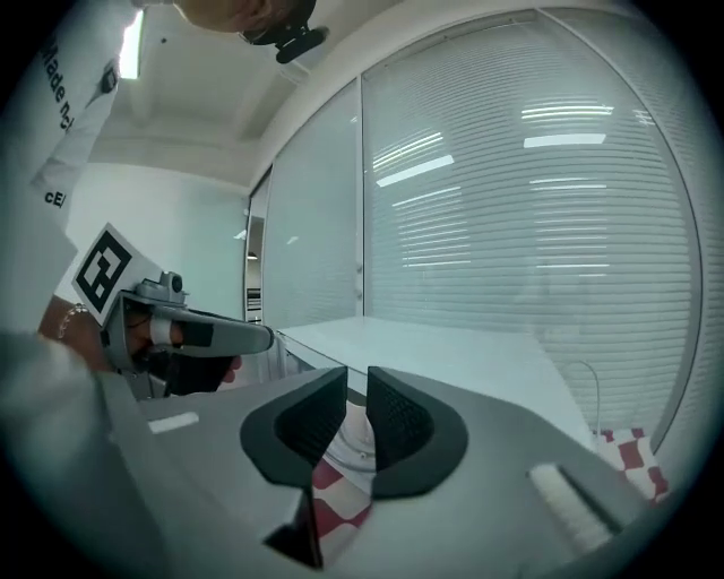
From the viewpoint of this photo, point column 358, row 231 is 0.61 meters away.
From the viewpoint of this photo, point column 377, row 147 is 0.58 meters away.
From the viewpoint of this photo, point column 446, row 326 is 0.43 meters away.
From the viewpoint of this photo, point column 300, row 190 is 0.96 meters away.
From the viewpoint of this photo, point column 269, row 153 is 1.53 meters away.
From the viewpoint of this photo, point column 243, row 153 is 1.94 meters away.
